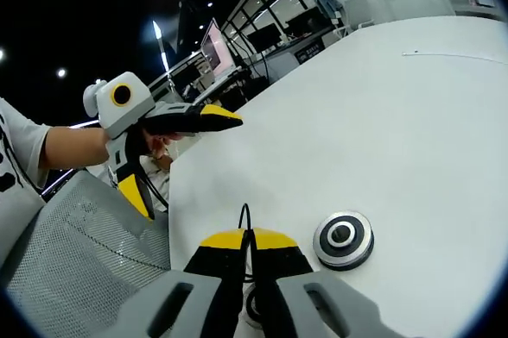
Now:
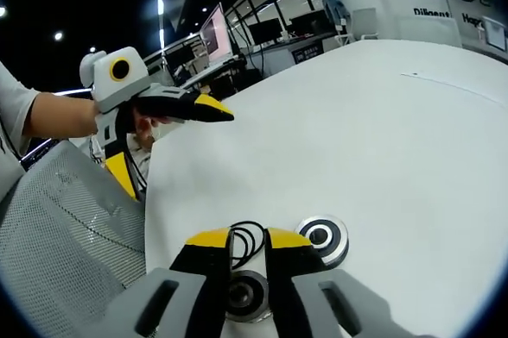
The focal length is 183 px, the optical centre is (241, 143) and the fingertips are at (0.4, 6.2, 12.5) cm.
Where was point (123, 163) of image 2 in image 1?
[135, 184]
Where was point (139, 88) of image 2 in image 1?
[144, 109]
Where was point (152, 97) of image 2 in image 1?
[159, 116]
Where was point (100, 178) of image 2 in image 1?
[123, 203]
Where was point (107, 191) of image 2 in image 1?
[132, 216]
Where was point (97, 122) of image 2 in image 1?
[107, 149]
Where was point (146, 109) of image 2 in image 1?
[154, 128]
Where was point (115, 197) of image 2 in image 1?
[140, 221]
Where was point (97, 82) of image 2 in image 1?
[101, 110]
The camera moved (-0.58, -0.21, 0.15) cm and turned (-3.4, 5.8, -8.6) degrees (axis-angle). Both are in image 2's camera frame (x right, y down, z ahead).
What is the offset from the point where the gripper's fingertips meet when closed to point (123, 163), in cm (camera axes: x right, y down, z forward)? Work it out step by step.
Match in image 1: (135, 184)
Lens distortion: too large to triangulate
Depth by eye ≈ 13.8 cm
Right of the camera ≈ -10.5 cm
Down from the camera ≈ 1.8 cm
From the fingertips = (right, down, depth) − fingertips = (-10.5, 1.8, 13.8) − (0.4, 6.2, 12.5) = (-10.9, -4.4, 1.3) cm
Would the fingertips close on that exact spot? no
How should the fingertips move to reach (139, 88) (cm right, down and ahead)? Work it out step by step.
Match in image 1: (144, 109)
Lens distortion: too large to triangulate
Depth by eye ≈ 20.1 cm
Right of the camera ≈ -13.2 cm
Down from the camera ≈ -7.0 cm
From the fingertips = (right, down, depth) − fingertips = (-13.2, -7.0, 20.1) − (0.4, 6.2, 12.5) = (-13.6, -13.2, 7.6) cm
Would the fingertips close on that exact spot? no
